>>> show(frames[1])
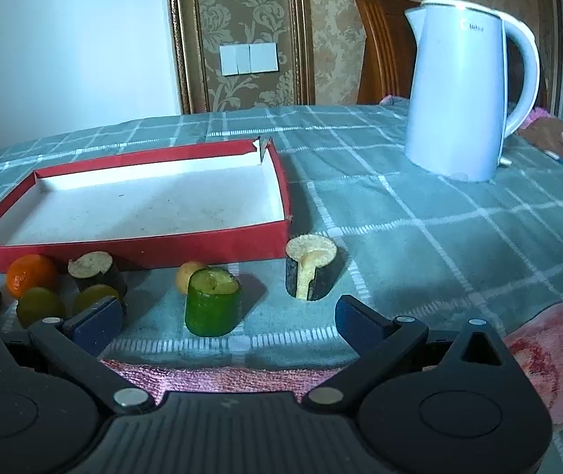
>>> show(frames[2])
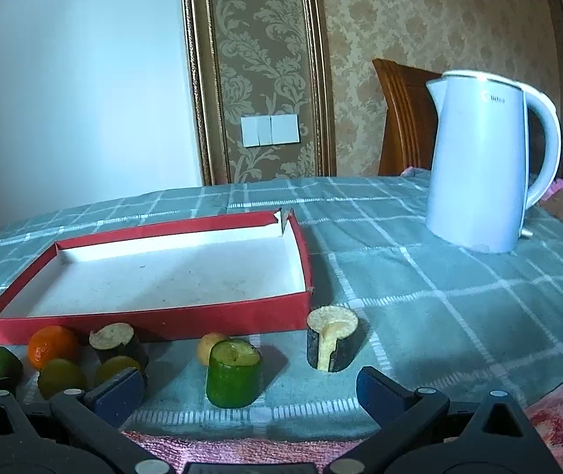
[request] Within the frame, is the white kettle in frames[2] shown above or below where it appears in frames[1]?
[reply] Below
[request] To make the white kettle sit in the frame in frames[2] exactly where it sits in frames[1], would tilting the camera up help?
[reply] No
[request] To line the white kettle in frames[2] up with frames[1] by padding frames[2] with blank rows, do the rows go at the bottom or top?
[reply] Bottom
